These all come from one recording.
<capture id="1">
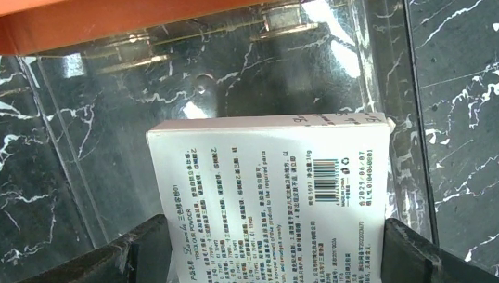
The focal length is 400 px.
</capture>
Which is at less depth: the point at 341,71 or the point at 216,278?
the point at 216,278
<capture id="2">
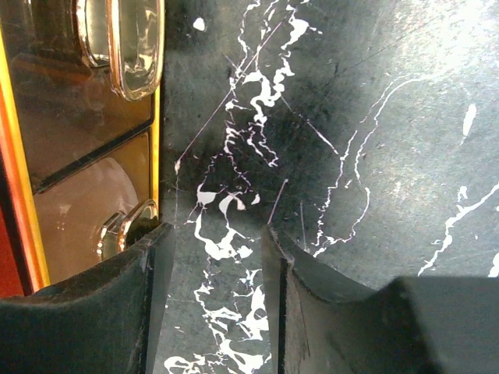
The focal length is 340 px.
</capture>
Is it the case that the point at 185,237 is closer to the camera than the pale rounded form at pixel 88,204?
nope
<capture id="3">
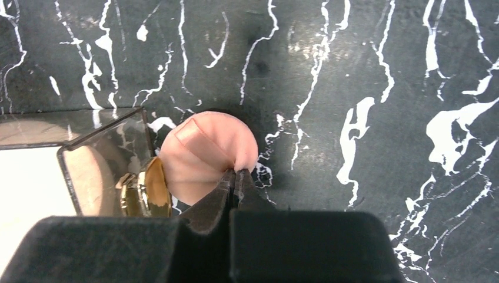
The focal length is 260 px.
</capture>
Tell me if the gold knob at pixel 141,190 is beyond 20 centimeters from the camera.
nope
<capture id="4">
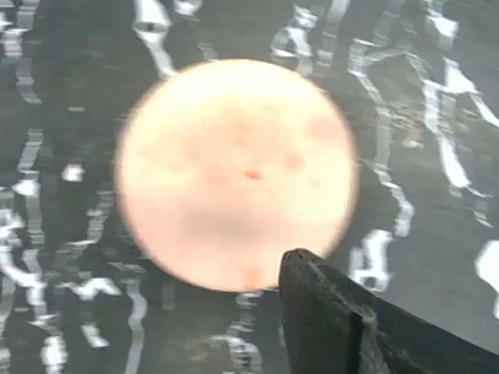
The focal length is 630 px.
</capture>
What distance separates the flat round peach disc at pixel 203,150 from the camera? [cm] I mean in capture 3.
13.4 centimeters
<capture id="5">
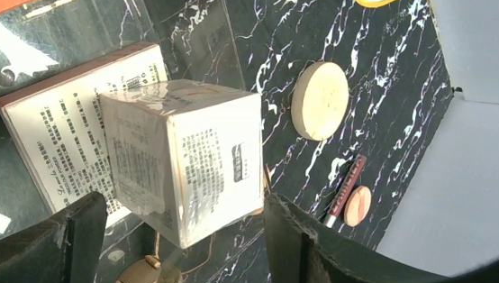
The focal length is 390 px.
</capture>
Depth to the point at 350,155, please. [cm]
54.4 centimeters
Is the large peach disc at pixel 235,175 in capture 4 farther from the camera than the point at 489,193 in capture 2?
yep
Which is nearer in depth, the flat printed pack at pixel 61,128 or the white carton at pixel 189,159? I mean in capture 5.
the white carton
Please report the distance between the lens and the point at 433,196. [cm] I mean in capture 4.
24.3 centimeters
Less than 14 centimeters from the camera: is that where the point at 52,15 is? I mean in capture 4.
nope
